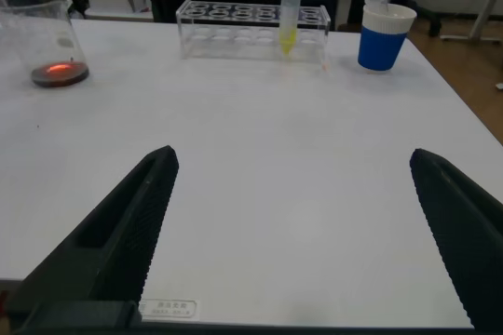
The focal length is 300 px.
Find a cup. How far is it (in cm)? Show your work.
Position in the image: (387, 27)
Edges: (361, 34), (405, 39)
Apparent span = √((405 − 361)² + (39 − 34)²) = 44 px
Actual span ≈ 6.5 cm
Distance = focal length × actual span ÷ apparent span = 300 × 6.5 ÷ 44 = 44.3 cm
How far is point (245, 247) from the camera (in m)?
0.251
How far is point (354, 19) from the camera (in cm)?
281.7
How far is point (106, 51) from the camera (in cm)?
51.6
